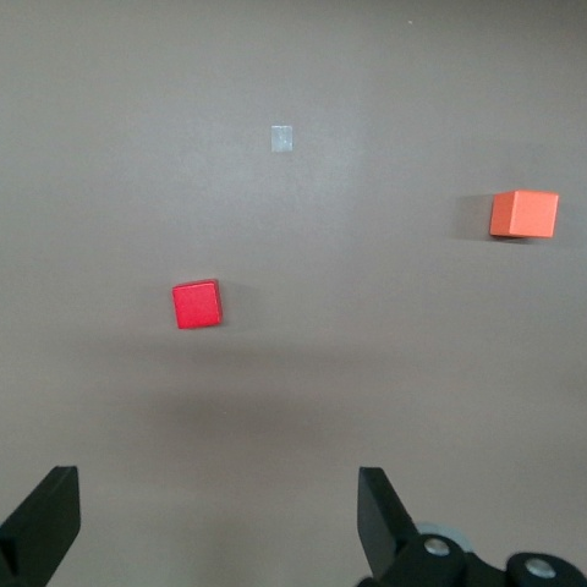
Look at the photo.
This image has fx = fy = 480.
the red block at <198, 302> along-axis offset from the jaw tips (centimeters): 37.8
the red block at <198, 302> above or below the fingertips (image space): above
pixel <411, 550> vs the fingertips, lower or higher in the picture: lower
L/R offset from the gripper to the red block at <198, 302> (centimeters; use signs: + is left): 4.8
